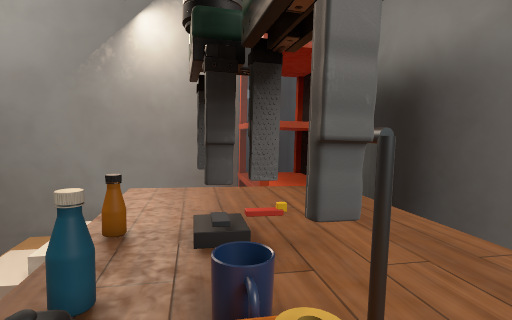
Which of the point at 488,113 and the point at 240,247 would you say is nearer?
the point at 240,247

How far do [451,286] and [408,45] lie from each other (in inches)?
82.04

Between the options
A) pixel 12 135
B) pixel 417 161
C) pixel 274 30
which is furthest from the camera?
pixel 12 135

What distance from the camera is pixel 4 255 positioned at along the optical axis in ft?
5.808

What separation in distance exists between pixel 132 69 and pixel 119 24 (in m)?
0.343

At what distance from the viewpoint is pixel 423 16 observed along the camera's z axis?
77.83 inches

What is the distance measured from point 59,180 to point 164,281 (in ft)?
7.372

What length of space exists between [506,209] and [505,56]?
757mm

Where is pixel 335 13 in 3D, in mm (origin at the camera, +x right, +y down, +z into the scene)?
(32, -59, 118)

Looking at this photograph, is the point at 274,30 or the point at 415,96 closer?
the point at 274,30

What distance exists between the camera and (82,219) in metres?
0.388

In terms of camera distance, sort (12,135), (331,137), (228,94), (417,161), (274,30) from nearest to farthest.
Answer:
(331,137) → (274,30) → (228,94) → (417,161) → (12,135)

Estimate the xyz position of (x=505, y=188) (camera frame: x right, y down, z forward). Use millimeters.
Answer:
(1234, 141, 1453)

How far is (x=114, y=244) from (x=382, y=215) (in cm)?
55.6

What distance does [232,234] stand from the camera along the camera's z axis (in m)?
0.621

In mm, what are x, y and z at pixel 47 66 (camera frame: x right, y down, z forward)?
(-1543, -692, 2175)

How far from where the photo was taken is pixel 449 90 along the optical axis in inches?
69.82

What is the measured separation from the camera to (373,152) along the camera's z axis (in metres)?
2.516

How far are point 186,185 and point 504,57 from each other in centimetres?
219.8

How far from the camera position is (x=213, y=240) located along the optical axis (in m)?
0.613

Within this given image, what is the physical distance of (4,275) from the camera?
5.013 feet

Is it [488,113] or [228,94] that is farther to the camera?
[488,113]

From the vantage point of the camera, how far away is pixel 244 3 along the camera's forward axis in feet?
0.719
